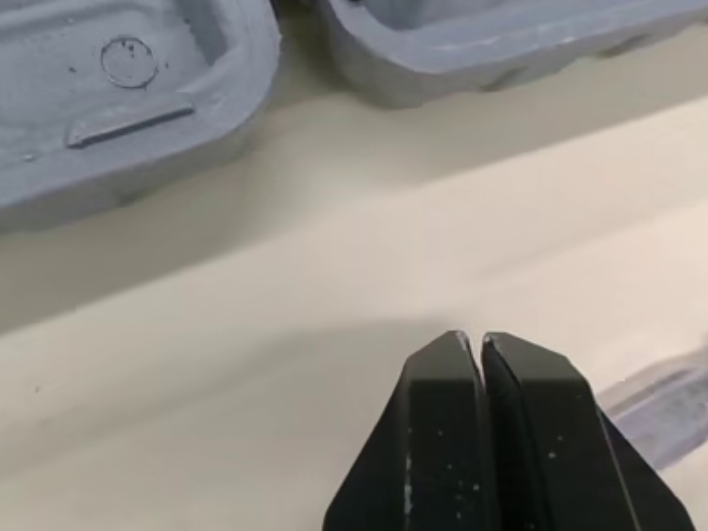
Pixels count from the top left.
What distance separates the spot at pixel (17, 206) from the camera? 3.4 inches
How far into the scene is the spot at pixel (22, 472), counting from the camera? 3.9 inches
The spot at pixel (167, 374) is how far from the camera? 4.0 inches
